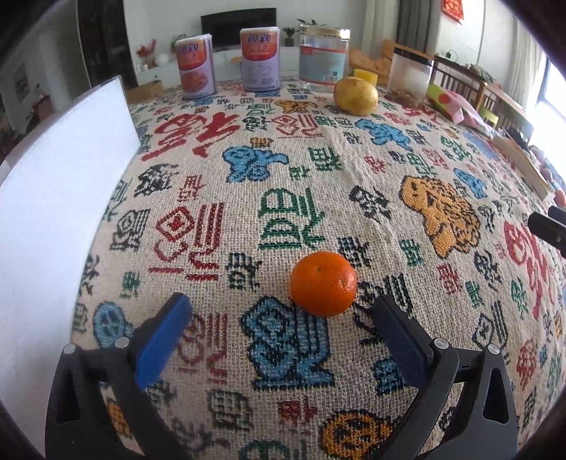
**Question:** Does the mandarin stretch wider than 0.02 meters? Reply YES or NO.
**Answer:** YES

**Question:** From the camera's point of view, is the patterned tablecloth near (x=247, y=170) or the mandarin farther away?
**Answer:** the patterned tablecloth

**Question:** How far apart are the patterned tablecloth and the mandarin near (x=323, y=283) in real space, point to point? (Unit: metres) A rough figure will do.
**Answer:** 0.12 meters

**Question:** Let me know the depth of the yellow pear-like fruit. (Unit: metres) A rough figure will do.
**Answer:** 0.23 meters

